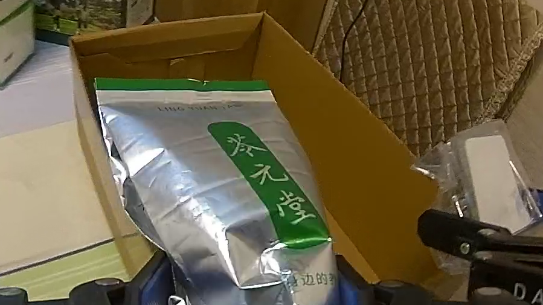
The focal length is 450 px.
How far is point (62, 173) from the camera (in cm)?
43.1
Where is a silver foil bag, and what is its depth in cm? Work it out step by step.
Location: (211, 171)
Opposite edges: (157, 245), (319, 201)
Size in the image = √((319 - 157)² + (245 - 201)²) = 168 px
Physical size ≈ 5.2 cm
Distance from the camera = focal length · physical size / size in the image = 450 · 5.2 / 168 = 13.9 cm
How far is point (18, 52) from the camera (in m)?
0.52
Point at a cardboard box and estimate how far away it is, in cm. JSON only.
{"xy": [372, 195], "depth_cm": 38.6}
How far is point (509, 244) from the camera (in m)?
0.15
